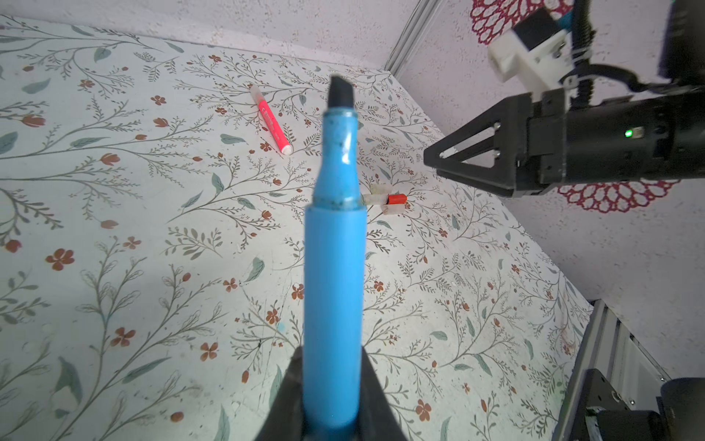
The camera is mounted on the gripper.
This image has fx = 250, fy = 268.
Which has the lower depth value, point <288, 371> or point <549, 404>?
point <288, 371>
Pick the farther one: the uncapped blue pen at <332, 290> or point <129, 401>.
point <129, 401>
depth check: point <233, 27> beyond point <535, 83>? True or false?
true
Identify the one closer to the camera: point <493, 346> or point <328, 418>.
point <328, 418>
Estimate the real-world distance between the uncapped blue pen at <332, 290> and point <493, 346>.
roughly 38.2 centimetres
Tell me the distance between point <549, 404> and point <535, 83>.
roughly 36.9 centimetres
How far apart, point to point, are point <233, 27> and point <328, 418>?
roughly 59.3 centimetres
